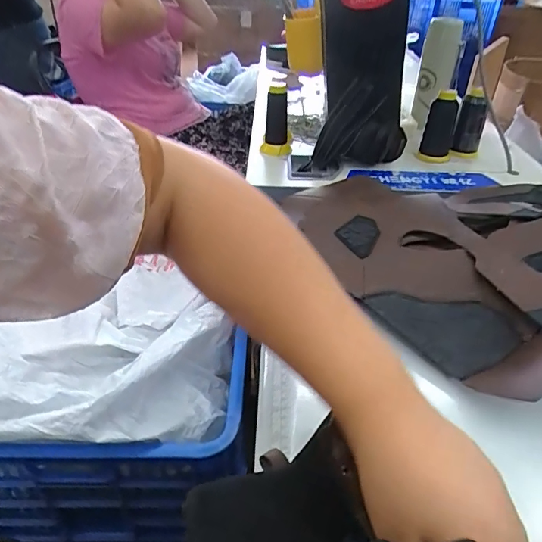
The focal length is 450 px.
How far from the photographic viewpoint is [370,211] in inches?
23.87

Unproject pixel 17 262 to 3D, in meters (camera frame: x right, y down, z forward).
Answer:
(-0.140, -0.005, 0.248)

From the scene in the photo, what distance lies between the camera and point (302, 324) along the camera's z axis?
0.263 meters

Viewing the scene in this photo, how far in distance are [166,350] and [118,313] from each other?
20.1 centimetres

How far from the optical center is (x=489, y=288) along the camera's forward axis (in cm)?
47.5

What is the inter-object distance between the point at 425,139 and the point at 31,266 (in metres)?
0.719

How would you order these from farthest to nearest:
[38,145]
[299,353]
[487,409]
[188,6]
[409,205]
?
[188,6]
[409,205]
[487,409]
[299,353]
[38,145]

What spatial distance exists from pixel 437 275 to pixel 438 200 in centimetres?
14.5

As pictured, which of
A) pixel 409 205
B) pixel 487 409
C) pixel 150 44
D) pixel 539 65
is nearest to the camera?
pixel 487 409

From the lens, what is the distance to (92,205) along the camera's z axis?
25.2cm

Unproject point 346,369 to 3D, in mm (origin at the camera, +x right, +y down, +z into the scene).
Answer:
(41, 53, 245)

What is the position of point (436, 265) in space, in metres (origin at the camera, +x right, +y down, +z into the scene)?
(0.189, -0.006, 0.514)

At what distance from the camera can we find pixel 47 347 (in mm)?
631

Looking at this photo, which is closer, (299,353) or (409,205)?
(299,353)

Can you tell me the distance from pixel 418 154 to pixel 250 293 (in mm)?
646

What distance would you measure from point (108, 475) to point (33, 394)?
141 millimetres

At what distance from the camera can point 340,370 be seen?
0.246 metres

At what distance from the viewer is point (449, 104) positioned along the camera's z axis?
2.458 feet

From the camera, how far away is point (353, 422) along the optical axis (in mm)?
248

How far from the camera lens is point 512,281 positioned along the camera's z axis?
0.459 m

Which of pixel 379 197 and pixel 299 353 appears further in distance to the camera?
pixel 379 197

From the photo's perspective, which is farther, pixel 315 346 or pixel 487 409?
pixel 487 409

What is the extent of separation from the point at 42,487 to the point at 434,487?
53.8cm
